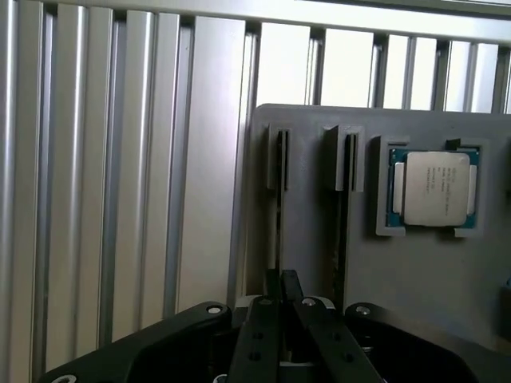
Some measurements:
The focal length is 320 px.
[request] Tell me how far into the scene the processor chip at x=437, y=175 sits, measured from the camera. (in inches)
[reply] 7.0 in
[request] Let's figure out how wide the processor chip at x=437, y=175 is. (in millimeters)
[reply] 38 mm
